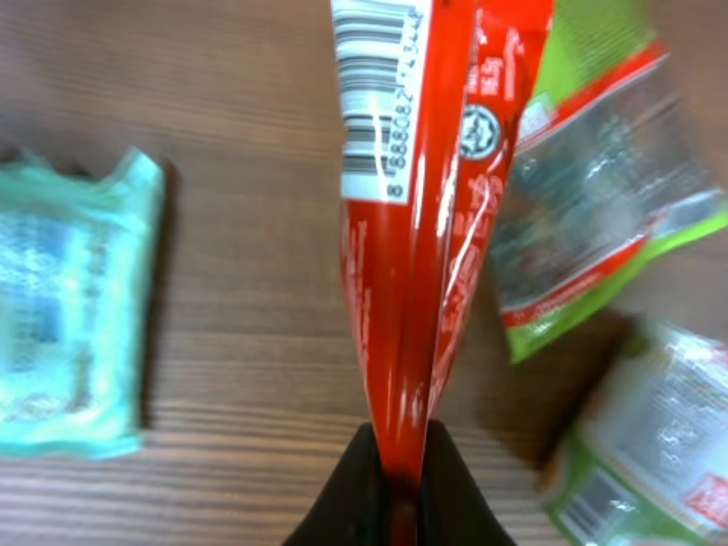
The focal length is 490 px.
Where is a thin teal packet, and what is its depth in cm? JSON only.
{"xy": [37, 235], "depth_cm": 17.6}
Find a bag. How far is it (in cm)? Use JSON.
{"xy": [618, 197], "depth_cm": 22.3}
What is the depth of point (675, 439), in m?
0.208
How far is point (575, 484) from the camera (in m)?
0.238
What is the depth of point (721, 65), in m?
0.264
